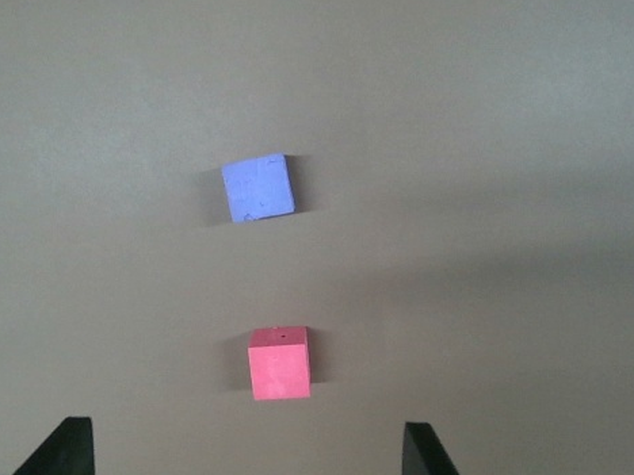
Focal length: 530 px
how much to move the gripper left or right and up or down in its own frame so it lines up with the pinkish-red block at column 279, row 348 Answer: Right by 7 millimetres, down by 70 millimetres
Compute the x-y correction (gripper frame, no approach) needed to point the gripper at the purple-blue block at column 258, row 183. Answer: Left by 14 millimetres, up by 100 millimetres
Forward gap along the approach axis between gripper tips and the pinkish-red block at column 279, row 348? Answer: About 378 millimetres
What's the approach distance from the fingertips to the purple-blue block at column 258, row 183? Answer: About 362 millimetres
